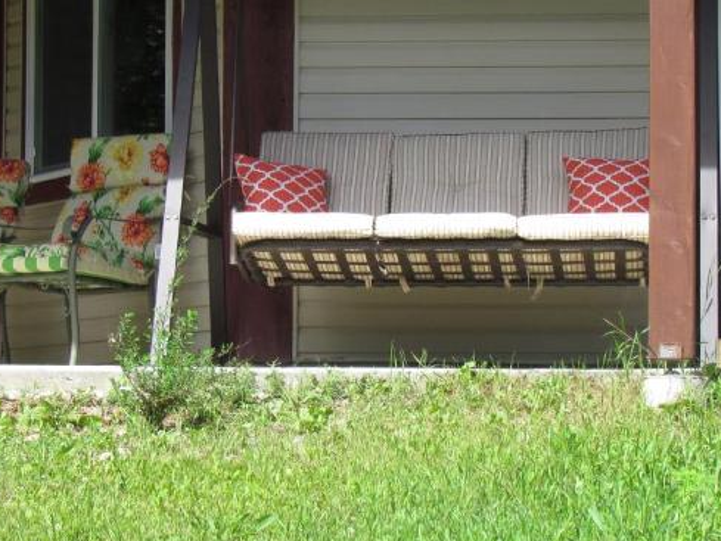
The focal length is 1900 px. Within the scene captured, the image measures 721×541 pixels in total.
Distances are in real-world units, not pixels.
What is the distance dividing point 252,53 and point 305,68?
0.78 feet

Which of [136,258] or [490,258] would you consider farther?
[136,258]

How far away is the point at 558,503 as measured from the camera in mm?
3970

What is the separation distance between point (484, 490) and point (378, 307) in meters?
3.79

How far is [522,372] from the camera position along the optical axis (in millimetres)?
5874

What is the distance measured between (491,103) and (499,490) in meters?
3.95

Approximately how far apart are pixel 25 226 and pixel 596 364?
3.15 metres

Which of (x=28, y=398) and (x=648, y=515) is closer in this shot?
(x=648, y=515)

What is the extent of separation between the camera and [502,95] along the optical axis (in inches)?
312

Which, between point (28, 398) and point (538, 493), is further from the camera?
point (28, 398)

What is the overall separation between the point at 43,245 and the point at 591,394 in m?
2.88

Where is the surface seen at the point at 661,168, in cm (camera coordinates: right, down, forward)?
(84, -28, 529)

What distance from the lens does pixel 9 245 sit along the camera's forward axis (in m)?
8.14

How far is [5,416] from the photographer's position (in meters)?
6.01

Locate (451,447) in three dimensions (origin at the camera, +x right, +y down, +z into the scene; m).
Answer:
(0.23, 0.44, 4.74)

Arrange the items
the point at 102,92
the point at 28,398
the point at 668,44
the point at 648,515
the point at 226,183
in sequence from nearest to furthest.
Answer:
1. the point at 648,515
2. the point at 668,44
3. the point at 28,398
4. the point at 226,183
5. the point at 102,92

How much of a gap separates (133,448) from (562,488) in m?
1.73

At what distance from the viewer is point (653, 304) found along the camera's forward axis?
529 cm

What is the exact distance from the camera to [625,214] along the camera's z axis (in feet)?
21.3

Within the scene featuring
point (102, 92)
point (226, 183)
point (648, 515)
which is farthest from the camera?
point (102, 92)

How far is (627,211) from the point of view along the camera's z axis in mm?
7217

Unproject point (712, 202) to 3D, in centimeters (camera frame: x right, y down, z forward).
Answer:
(109, -21, 588)

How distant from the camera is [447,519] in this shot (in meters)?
3.94
